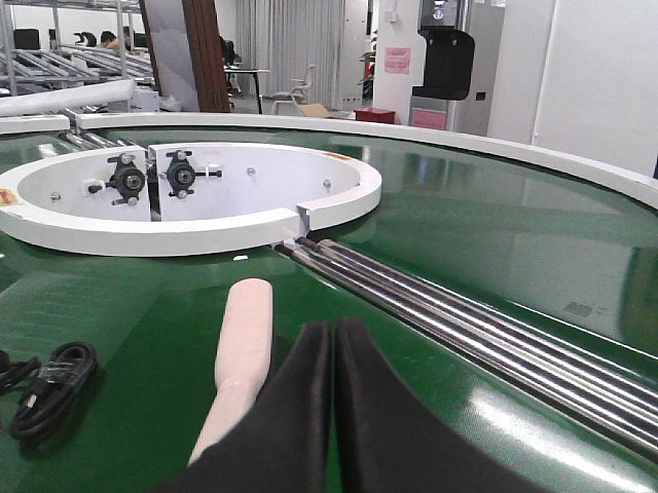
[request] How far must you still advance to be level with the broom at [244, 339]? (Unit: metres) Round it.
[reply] 0.21
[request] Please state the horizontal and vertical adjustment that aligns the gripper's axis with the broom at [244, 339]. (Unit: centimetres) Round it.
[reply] 6 to the left / 13 down
